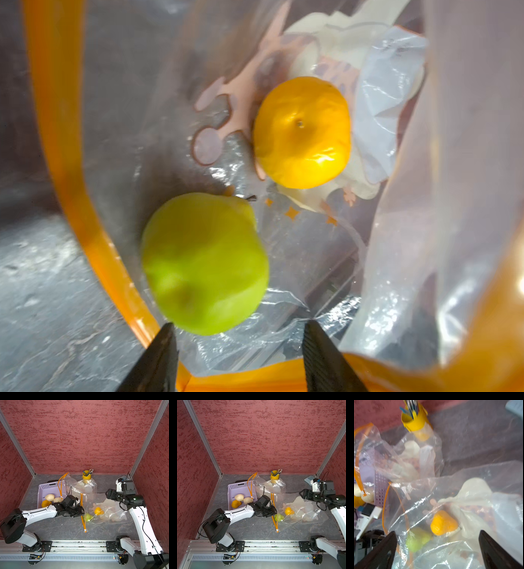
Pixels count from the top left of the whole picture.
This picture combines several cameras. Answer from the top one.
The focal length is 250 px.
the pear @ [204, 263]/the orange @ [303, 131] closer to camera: The pear
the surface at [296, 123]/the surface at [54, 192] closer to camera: The surface at [54, 192]
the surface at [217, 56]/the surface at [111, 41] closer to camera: The surface at [111, 41]
